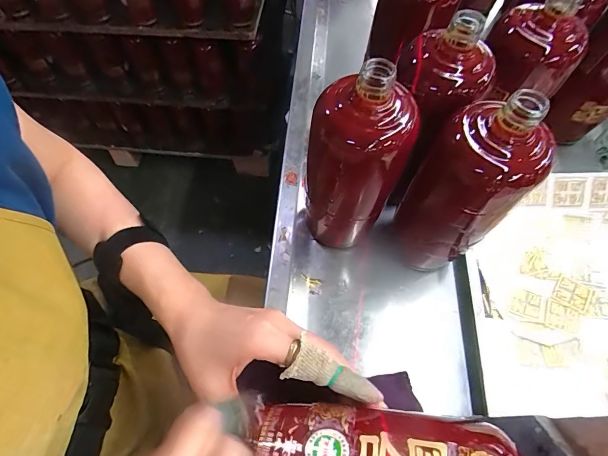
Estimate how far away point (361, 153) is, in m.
0.28
